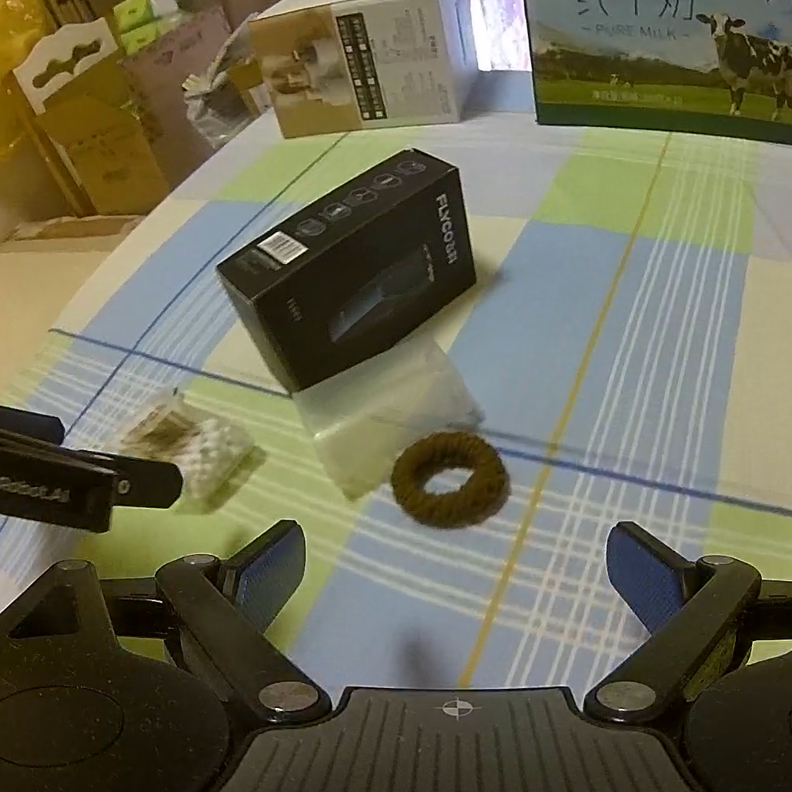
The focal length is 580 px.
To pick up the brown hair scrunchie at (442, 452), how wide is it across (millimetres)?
roughly 50 millimetres
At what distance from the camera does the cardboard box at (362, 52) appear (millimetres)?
roughly 435 millimetres
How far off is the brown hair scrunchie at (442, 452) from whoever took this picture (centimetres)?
roughly 25.5 centimetres
